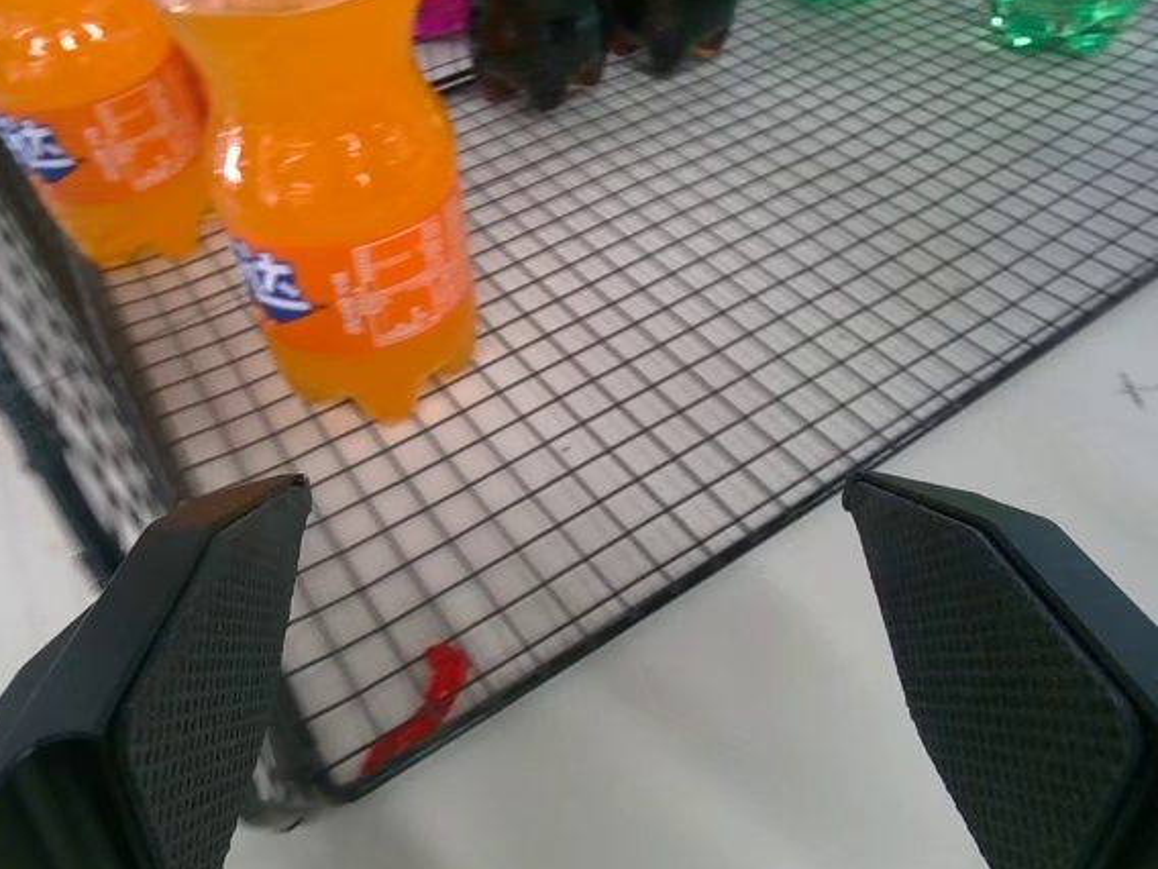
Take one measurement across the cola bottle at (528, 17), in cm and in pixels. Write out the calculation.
Real span ≈ 5.3 cm
Opposite edges: (471, 19), (602, 16)
Span in pixels = √((602 - 471)² + (19 - 16)²) = 131 px
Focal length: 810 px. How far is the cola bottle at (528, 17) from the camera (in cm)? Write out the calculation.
Depth = focal length · real span / span in pixels = 810 · 5.3 / 131 = 32.8 cm
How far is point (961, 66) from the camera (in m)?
0.356
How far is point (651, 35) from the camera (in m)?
0.348
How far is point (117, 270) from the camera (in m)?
0.300
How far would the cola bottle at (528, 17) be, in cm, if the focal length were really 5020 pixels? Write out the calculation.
Depth = focal length · real span / span in pixels = 5020 · 5.3 / 131 = 203.1 cm
